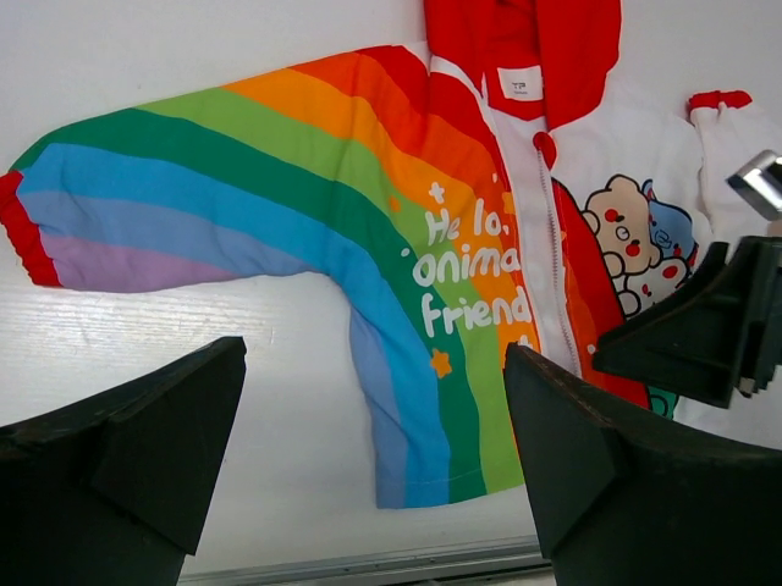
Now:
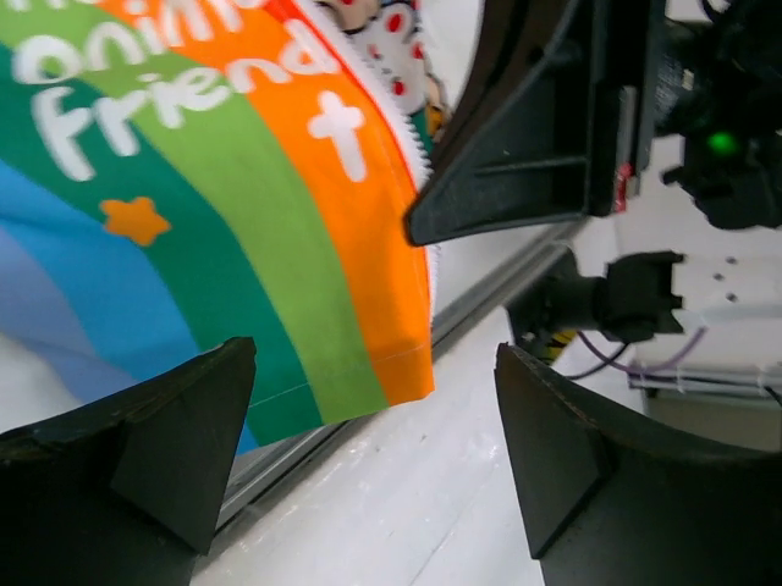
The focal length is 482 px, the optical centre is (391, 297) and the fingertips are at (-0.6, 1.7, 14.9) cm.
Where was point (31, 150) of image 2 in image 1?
[418, 319]
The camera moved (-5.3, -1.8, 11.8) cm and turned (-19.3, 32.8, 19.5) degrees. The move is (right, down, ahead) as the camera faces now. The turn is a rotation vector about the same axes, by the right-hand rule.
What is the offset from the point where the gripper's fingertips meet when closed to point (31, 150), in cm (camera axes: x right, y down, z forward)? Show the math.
Same point in image 1: (418, 319)
Lens distortion: too large to triangulate
Depth by eye ≈ 17.1 cm
Right of the camera ≈ -13.0 cm
Down from the camera ≈ -5.3 cm
From the fingertips = (right, down, depth) − fingertips = (-13.0, -5.3, 17.1) − (-0.6, 1.7, 14.9) = (-12.4, -7.0, 2.2) cm
Between the fingers? no
